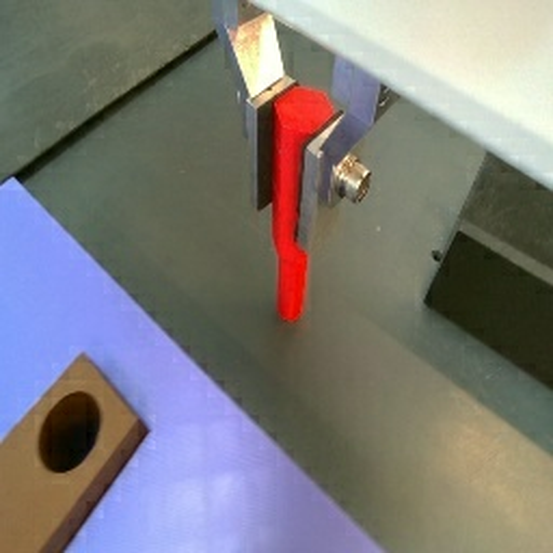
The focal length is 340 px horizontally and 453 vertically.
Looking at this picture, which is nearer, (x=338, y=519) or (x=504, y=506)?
(x=338, y=519)

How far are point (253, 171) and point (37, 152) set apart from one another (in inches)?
8.04

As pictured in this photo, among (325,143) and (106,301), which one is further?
(106,301)

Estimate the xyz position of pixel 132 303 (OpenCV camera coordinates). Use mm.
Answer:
(-56, 8, 138)

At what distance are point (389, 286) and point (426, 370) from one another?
0.04 m

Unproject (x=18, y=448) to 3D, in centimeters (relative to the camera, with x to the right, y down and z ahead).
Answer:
(-7.7, 3.9, 10.2)

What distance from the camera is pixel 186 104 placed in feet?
0.97

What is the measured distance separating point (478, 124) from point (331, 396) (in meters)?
0.13

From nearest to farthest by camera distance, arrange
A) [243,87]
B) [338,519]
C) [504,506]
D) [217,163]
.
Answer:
1. [338,519]
2. [243,87]
3. [504,506]
4. [217,163]

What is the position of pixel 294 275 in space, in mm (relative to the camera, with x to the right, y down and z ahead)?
(13, -1, 181)

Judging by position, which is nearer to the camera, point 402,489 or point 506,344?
point 402,489

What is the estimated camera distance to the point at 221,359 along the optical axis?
0.18 meters

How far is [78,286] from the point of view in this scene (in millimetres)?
141

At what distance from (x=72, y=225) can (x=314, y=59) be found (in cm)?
24.7

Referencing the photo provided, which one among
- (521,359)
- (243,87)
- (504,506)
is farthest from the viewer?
(521,359)

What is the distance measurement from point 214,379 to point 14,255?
10.2 cm

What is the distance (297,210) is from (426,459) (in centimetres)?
10.9

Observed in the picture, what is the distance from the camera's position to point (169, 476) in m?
0.11

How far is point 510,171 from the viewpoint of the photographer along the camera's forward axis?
0.686 ft

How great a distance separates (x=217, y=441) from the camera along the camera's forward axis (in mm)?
113

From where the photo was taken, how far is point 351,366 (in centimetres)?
18.4

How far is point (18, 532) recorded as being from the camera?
0.09 metres

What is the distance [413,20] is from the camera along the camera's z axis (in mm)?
63
